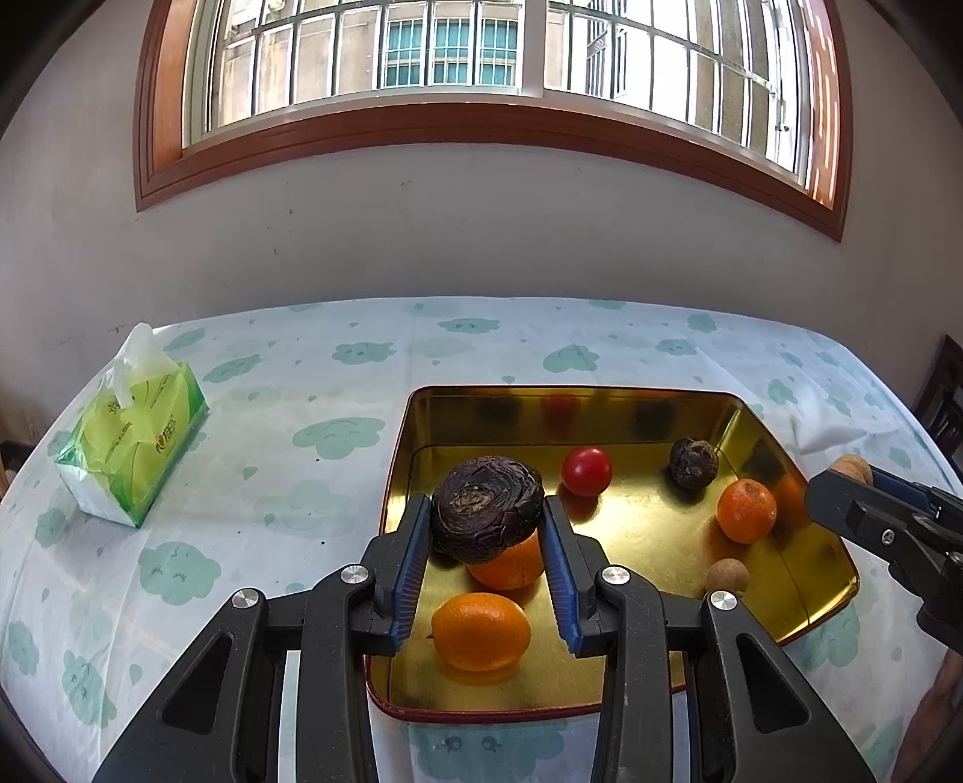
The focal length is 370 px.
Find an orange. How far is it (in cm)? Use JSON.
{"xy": [479, 632], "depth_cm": 12.1}
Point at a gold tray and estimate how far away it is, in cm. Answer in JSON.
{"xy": [650, 526], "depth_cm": 19.9}
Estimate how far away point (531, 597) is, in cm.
16.3
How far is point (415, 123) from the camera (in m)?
0.415
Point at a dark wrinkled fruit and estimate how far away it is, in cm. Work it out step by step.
Position in the image: (486, 506)
Endpoints: (432, 510), (541, 510)
Apparent size = 541 - 432 = 109 px
Real size ≈ 3.4 cm
Depth = focal length × real size / apparent size = 370 × 3.4 / 109 = 11.5 cm
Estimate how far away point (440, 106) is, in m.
0.402
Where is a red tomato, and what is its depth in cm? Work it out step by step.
Position in the image: (587, 468)
Endpoints: (561, 471), (612, 471)
Apparent size = 612 - 561 = 51 px
Real size ≈ 3.0 cm
Depth = focal length × real size / apparent size = 370 × 3.0 / 51 = 21.8 cm
